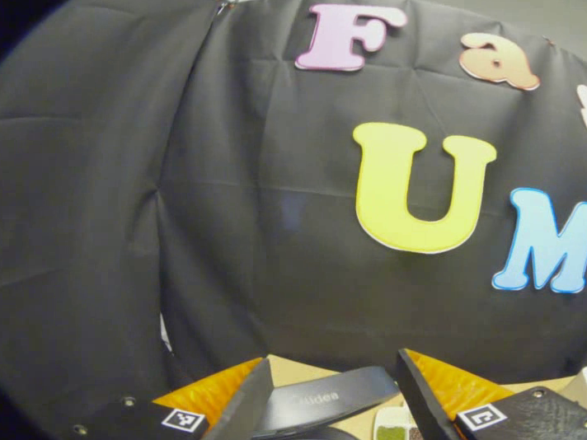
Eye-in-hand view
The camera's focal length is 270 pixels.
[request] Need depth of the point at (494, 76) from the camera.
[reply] Around 16.8 inches
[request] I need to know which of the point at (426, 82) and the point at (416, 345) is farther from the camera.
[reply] The point at (416, 345)
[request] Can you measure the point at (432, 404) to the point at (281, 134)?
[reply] Around 26.2 inches
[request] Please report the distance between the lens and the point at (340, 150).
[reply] Around 23.6 inches
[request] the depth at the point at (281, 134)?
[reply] Around 25.2 inches
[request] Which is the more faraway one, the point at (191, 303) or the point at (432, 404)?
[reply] The point at (191, 303)
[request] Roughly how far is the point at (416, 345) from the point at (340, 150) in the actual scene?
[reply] Around 24.8 inches
